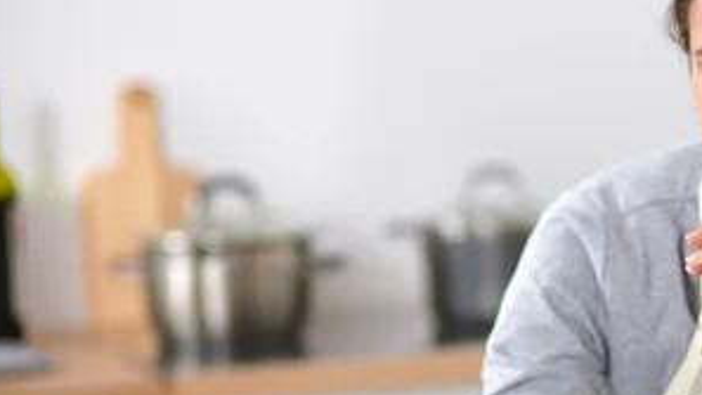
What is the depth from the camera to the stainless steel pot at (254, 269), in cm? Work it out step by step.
Edges: (140, 265), (341, 265)
Physical size across the line of sight ≈ 20.9 cm
Size in pixels = 341 - 140 = 201 px
Focal length ≈ 3850 px
Depth = focal length × physical size / size in pixels = 3850 × 20.9 / 201 = 400.3 cm
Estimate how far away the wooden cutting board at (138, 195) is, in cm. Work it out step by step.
Edges: (157, 93), (86, 318)
Physical size across the line of sight ≈ 26.5 cm
Size in pixels = √((157 - 86)² + (318 - 93)²) = 236 px
Depth = focal length × physical size / size in pixels = 3850 × 26.5 / 236 = 432.3 cm
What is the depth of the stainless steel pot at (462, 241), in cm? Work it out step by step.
Edges: (507, 162), (439, 344)
Physical size across the line of sight ≈ 20.4 cm
Size in pixels = √((507 - 439)² + (344 - 162)²) = 194 px
Depth = focal length × physical size / size in pixels = 3850 × 20.4 / 194 = 404.8 cm
